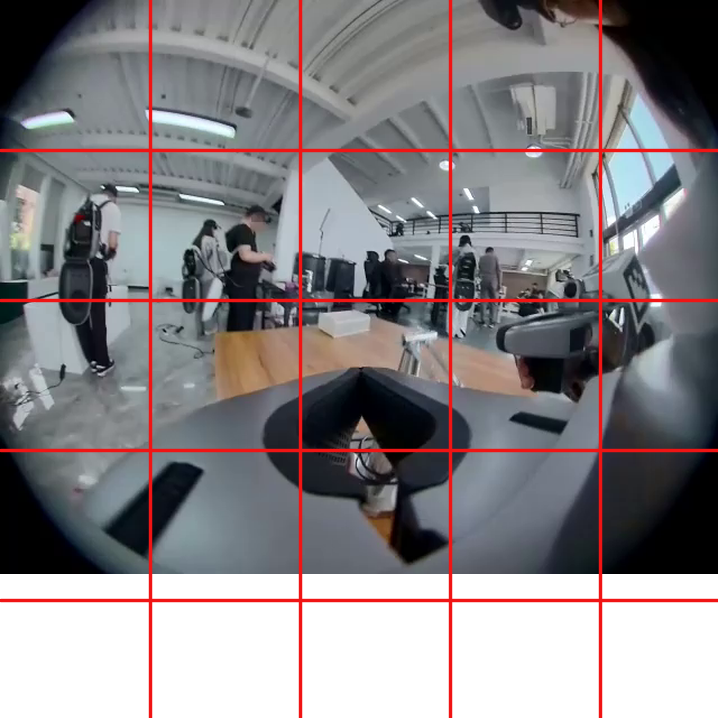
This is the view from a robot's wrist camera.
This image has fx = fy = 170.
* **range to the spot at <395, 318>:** 330 centimetres.
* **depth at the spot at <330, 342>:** 73 centimetres.
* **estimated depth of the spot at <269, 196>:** 371 centimetres.
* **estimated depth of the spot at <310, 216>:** 350 centimetres.
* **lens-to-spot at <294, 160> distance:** 249 centimetres.
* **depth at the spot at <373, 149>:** 631 centimetres.
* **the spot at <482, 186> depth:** 538 centimetres.
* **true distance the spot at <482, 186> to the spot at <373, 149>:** 493 centimetres.
